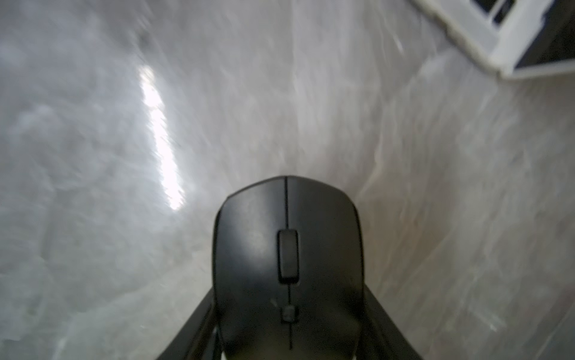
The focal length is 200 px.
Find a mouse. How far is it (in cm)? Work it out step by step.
Location: (288, 250)
Edges: (212, 267), (363, 267)
Size in the image = 363 - 212 = 151 px
Physical size ≈ 5.6 cm
Depth = focal length × physical size / size in the image = 200 × 5.6 / 151 = 7.4 cm
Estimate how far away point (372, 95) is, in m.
0.125
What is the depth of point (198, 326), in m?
0.068
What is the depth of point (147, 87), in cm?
11.3
